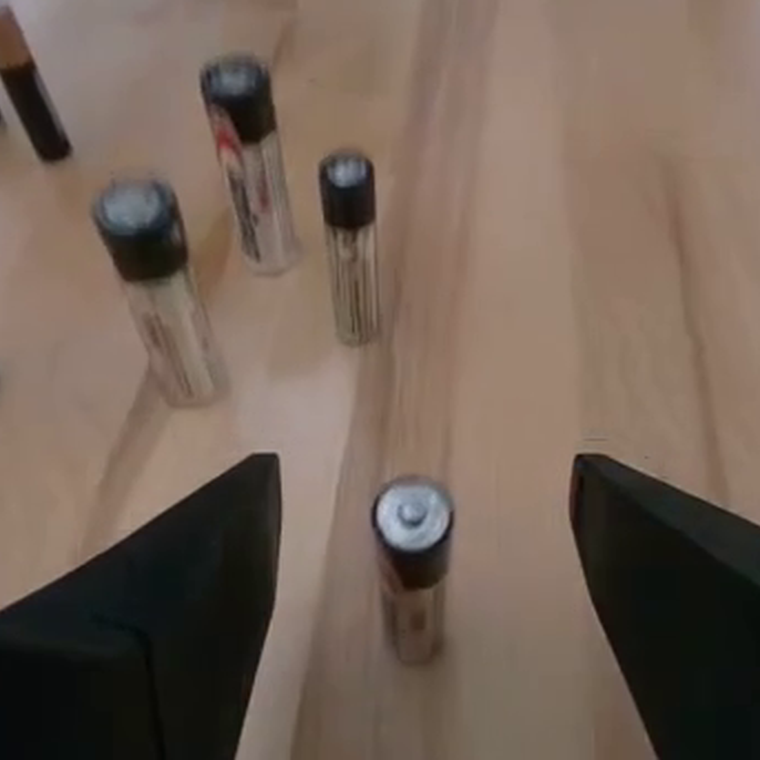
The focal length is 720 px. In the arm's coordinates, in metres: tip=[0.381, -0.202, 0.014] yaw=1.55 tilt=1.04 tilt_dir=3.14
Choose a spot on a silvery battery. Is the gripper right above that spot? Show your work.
Silvery battery: pixel (413, 512)
Spot straight below the gripper: (428, 562)
Gap right in the picture ≈ -0.004 m
Gap up in the picture ≈ -0.013 m, after correcting for the viewing angle (in raw pixels, the point is above the landing spot)
Picture right, in the arm's axes = (cos(yaw), sin(yaw)) = (cos(1.55), sin(1.55)) = (0.021, 1.000)
Picture up, in the arm's axes = (-sin(yaw), cos(yaw)) = (-1.000, 0.021)
Move = gap right * picture right + gap up * picture up = -0.004 * (0.021, 1.000) + (-0.013) * (-1.000, 0.021) = (0.013, -0.004) m
Goal = tip + move = (0.381, -0.202) + (0.013, -0.004) = (0.394, -0.206) m
Length of the move = sqrt(0.013^2 + (-0.004)^2) = 0.014 m
Lined up (within 0.02 m)? 0.014 < 0.02, so yes
